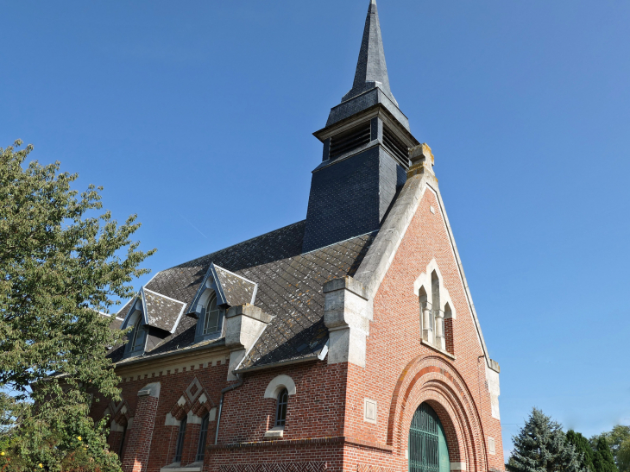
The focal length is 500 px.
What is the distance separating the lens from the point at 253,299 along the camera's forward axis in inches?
597

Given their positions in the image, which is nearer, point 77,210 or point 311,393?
point 311,393

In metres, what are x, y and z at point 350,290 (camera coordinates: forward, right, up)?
(11.15, 0.80, -1.21)

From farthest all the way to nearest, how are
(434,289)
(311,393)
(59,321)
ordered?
(434,289), (59,321), (311,393)

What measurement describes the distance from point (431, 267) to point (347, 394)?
6.20 m

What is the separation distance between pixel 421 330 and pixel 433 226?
12.9 feet

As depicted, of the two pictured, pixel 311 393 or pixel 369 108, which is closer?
pixel 311 393

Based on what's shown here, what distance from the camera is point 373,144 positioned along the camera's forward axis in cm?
1759

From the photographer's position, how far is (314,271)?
15.0 m

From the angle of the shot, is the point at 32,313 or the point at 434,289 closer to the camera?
the point at 32,313

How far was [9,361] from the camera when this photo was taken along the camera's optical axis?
1102 centimetres

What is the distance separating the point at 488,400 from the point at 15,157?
51.6 feet

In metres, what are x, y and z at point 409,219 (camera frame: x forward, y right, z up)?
(14.72, 2.78, 0.48)

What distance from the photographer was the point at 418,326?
44.3 ft

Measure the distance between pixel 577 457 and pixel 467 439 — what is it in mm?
10627

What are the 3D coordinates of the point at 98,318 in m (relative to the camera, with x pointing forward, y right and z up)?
(13.09, -5.66, -2.17)

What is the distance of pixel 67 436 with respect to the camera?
12344 millimetres

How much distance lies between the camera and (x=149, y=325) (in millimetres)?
16031

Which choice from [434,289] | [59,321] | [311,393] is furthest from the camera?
[434,289]

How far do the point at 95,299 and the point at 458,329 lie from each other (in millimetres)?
10688

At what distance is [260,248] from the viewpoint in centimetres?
1973

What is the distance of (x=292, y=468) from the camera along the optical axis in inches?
401

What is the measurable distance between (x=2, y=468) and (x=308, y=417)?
23.7 feet
